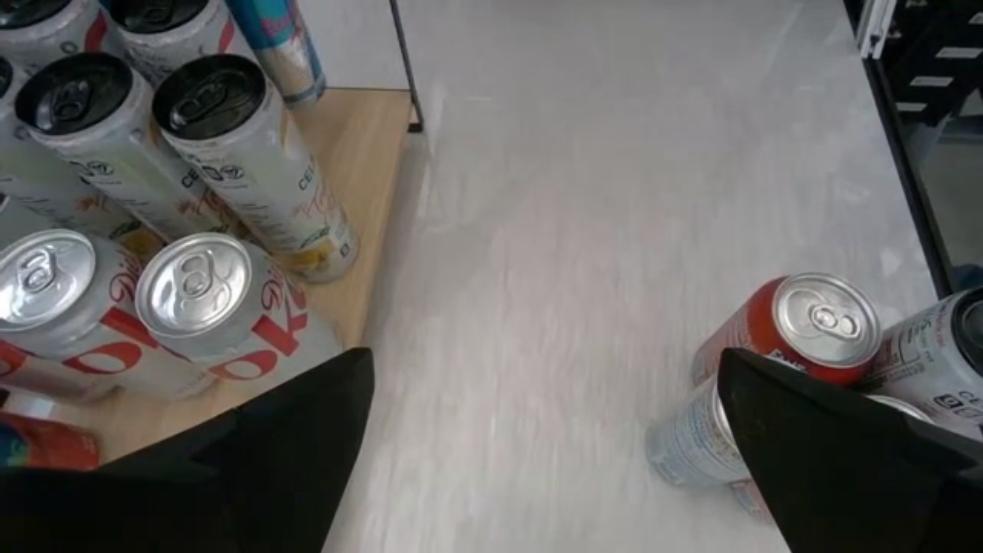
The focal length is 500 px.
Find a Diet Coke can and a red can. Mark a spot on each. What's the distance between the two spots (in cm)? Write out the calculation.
Diet Coke can: pixel (223, 307), depth ≈ 22.2 cm
Red can: pixel (42, 444), depth ≈ 27.1 cm
Gap in the image plane ≈ 14.9 cm
Depth gap = 27.1 − 22.2 = 4.9 cm
Total distance = √(gap in the image plane² + depth gap²) = √(14.9² + 4.9²) = 15.7 cm
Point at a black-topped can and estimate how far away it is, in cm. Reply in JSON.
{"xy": [175, 31], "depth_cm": 25.9}
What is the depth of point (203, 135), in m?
0.228
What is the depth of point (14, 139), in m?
0.249
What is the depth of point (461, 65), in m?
0.519
